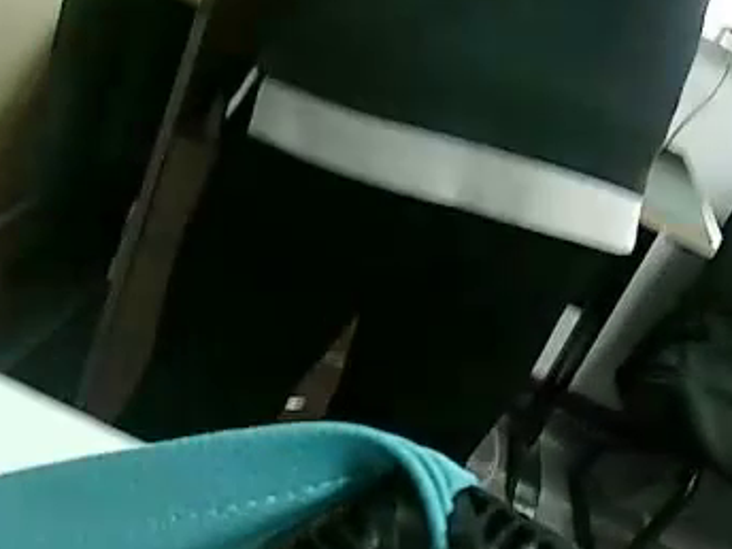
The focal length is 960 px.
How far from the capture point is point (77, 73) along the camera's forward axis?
172.0 centimetres

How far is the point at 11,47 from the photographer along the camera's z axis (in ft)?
4.832

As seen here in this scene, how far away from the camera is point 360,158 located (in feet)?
2.716

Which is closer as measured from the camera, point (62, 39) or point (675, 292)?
point (62, 39)

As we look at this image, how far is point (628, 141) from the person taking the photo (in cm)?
81.6

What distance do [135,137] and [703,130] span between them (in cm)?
123.1

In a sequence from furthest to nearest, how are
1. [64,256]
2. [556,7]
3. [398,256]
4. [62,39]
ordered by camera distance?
[64,256] → [62,39] → [398,256] → [556,7]

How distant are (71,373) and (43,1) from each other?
0.688 m

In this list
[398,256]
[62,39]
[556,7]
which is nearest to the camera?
[556,7]

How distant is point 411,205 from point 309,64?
148mm

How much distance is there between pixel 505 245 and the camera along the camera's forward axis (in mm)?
880

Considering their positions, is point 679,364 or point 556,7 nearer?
point 556,7

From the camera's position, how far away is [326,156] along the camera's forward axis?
0.836 meters

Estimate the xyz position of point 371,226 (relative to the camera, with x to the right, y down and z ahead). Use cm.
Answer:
(0.5, -4.4, 89.1)

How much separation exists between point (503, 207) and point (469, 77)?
11.3 cm

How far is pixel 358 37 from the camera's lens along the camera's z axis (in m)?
0.791

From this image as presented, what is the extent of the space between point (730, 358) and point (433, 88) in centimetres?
142.6

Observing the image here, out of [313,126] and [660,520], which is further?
[660,520]

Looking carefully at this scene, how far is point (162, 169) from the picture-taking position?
1.429 m

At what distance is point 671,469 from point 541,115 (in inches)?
66.56

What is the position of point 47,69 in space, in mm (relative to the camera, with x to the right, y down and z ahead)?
(-490, -316, 1610)

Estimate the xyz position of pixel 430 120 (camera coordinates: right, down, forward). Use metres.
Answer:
(0.054, -0.126, 0.802)

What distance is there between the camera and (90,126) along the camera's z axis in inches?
73.74
